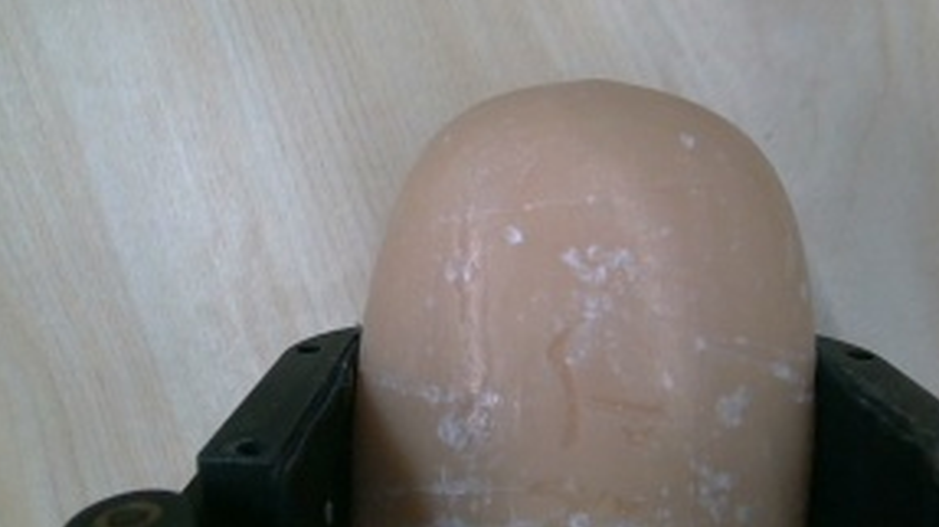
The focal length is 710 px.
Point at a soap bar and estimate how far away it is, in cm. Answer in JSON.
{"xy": [584, 414], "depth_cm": 7.1}
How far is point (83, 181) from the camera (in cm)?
13.7
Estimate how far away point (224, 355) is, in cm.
13.6
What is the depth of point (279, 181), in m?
0.14
